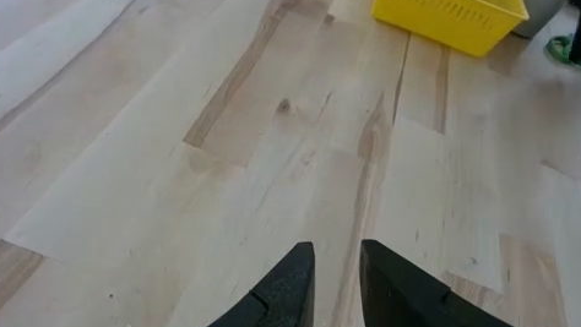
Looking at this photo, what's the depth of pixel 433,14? 39.3cm
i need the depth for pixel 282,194 24.2cm
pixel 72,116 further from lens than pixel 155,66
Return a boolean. false
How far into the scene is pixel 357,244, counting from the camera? 23.2cm
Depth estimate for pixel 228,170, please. 24.3cm
